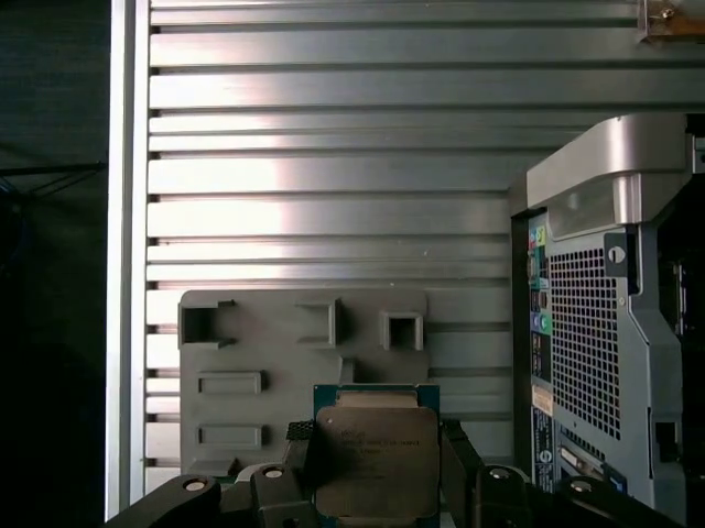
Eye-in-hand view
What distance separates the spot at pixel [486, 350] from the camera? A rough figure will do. about 0.39 metres
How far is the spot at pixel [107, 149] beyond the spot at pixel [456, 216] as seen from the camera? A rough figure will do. about 0.88 metres
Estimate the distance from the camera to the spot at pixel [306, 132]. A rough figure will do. about 0.40 metres
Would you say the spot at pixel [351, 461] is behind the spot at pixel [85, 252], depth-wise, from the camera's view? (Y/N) N
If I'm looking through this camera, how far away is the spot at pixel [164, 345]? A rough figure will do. about 0.39 metres
